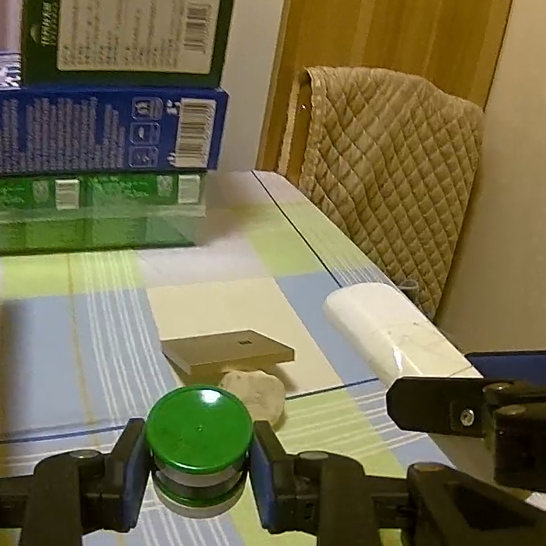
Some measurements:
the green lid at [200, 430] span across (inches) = 1
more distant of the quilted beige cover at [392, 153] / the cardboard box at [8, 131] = quilted beige cover
